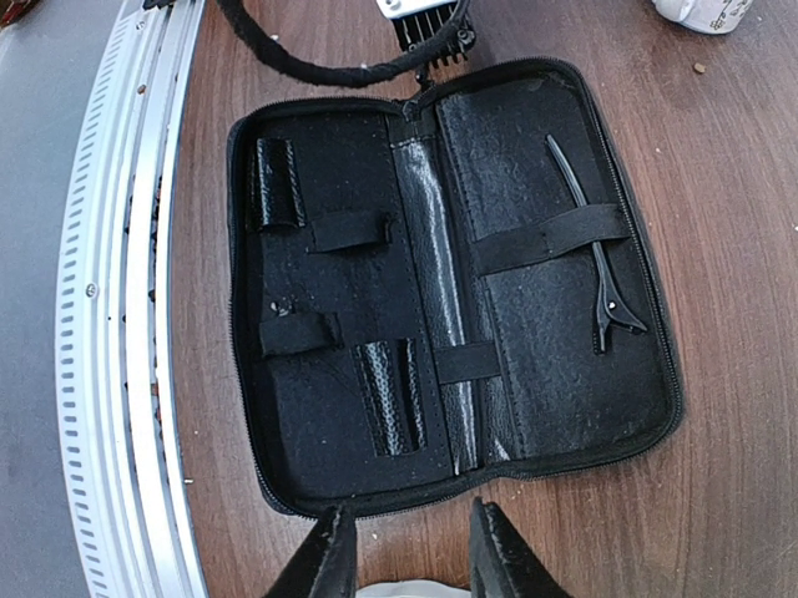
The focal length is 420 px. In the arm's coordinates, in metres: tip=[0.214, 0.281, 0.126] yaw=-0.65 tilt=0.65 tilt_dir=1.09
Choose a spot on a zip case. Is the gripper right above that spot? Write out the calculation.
Zip case: at (524, 374)
Where the gripper would land: (440, 457)
Error right in the picture ≈ 0.041 m
Error up in the picture ≈ 0.039 m
Picture right, in the arm's axes = (cos(yaw), sin(yaw)) = (cos(-0.65), sin(-0.65)) = (0.796, -0.605)
Picture up, in the arm's axes = (-sin(yaw), cos(yaw)) = (0.605, 0.796)
Move = error right × picture right + error up × picture up = 0.041 × (0.796, -0.605) + 0.039 × (0.605, 0.796) = (0.056, 0.006) m
Goal = tip + move = (0.214, 0.281) + (0.056, 0.006) = (0.270, 0.287) m
Distance to move = √(0.056² + 0.006²) = 0.056 m
Lined up (within 0.02 m)? 0.056 ≥ 0.02, so no
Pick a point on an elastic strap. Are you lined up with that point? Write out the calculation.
Elastic strap: at (536, 239)
Where the gripper would land: (440, 457)
Error right in the picture ≈ 0.052 m
Error up in the picture ≈ 0.104 m
Picture right, in the arm's axes = (cos(yaw), sin(yaw)) = (cos(-0.65), sin(-0.65)) = (0.796, -0.605)
Picture up, in the arm's axes = (-sin(yaw), cos(yaw)) = (0.605, 0.796)
Move = error right × picture right + error up × picture up = 0.052 × (0.796, -0.605) + 0.104 × (0.605, 0.796) = (0.104, 0.051) m
Goal = tip + move = (0.214, 0.281) + (0.104, 0.051) = (0.318, 0.332) m
Distance to move = √(0.104² + 0.051²) = 0.116 m
Lined up (within 0.02 m)? 0.116 ≥ 0.02, so no
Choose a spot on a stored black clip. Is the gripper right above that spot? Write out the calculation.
Stored black clip: at (607, 289)
Where the gripper would land: (440, 457)
Error right in the picture ≈ 0.082 m
Error up in the picture ≈ 0.075 m
Picture right, in the arm's axes = (cos(yaw), sin(yaw)) = (cos(-0.65), sin(-0.65)) = (0.796, -0.605)
Picture up, in the arm's axes = (-sin(yaw), cos(yaw)) = (0.605, 0.796)
Move = error right × picture right + error up × picture up = 0.082 × (0.796, -0.605) + 0.075 × (0.605, 0.796) = (0.111, 0.010) m
Goal = tip + move = (0.214, 0.281) + (0.111, 0.010) = (0.325, 0.291) m
Distance to move = √(0.111² + 0.010²) = 0.111 m
Lined up (within 0.02 m)? 0.111 ≥ 0.02, so no
